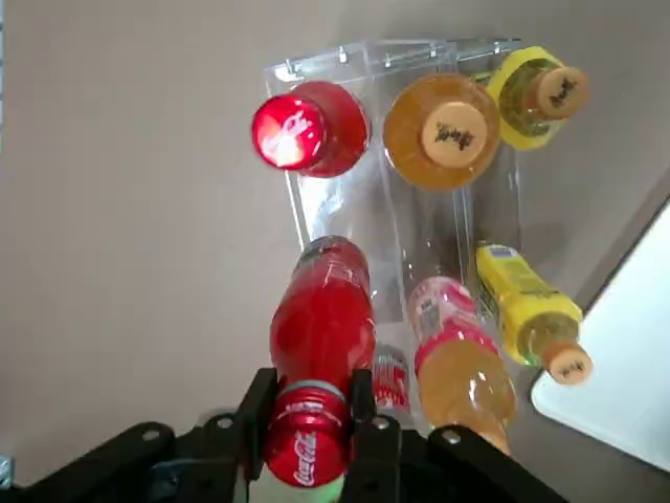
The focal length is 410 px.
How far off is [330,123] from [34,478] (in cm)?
87.1

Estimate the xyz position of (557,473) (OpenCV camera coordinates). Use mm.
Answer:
(315, 308, 574)

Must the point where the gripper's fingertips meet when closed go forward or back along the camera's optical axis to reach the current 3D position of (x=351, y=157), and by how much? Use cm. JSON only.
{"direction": "forward", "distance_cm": 5.2}

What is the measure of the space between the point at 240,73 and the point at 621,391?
61.9 centimetres

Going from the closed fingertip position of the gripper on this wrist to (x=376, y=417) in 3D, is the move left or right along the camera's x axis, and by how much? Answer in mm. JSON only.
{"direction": "right", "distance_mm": 19}

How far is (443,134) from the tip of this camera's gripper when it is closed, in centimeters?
12.2

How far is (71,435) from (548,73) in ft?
2.659

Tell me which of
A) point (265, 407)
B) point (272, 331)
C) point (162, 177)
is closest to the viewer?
point (265, 407)

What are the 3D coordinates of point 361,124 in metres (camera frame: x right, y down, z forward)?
(0.013, -0.068, 0.207)

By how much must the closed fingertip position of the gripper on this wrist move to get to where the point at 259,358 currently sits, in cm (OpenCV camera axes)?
(-10.2, 9.3, 41.9)

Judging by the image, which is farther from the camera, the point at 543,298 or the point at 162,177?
the point at 162,177

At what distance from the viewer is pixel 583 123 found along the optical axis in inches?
17.27

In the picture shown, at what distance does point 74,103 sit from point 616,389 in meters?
0.777

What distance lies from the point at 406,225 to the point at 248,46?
27.3cm

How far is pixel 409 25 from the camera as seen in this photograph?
429 millimetres

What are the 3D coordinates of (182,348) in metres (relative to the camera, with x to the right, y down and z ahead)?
(-0.223, 0.132, 0.585)

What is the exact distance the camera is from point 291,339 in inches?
6.40

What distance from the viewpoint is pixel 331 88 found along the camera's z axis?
19.9cm

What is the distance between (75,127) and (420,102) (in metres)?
0.482

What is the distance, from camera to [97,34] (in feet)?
1.538

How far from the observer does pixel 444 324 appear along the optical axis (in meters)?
0.327

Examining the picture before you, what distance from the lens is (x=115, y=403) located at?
0.631 m

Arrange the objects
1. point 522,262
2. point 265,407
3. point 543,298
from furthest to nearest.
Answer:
point 522,262
point 543,298
point 265,407

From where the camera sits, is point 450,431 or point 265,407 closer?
point 450,431

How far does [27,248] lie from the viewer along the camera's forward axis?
0.566m

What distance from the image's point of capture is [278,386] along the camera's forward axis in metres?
0.145

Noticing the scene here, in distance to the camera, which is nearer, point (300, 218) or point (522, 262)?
point (522, 262)
